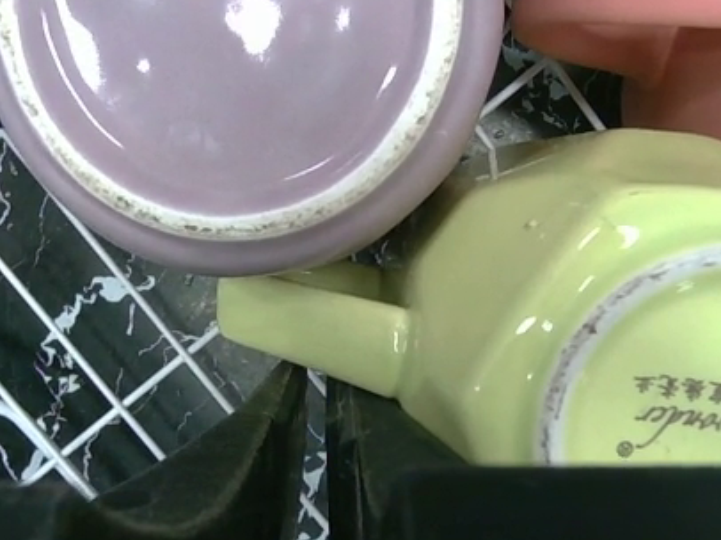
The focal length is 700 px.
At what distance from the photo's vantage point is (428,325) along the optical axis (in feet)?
0.365

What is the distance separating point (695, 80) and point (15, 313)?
8.85 inches

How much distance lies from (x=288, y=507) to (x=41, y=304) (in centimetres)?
16.0

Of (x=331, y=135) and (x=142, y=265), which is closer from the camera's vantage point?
(x=331, y=135)

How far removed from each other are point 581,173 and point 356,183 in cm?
3.2

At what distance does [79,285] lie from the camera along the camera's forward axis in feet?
0.803

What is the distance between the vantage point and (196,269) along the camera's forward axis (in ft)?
0.370

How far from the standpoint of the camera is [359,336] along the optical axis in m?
0.123

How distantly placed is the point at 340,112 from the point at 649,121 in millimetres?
93

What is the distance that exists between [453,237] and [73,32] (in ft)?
0.220

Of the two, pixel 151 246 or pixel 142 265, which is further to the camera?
pixel 142 265

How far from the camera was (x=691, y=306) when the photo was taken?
0.082 metres

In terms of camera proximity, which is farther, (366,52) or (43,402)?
(43,402)

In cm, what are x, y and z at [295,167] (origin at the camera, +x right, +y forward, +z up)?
(-1.0, 10.6, 1.5)

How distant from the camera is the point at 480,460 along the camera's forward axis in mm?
90

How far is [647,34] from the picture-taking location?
0.499 ft

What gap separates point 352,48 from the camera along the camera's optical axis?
4.07 inches

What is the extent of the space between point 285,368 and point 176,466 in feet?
0.160

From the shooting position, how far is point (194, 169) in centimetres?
10.7

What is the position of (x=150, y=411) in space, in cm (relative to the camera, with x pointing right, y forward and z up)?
(-7.6, 25.0, -5.1)

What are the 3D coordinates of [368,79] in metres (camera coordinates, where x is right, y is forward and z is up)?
(0.001, 0.104, 0.028)
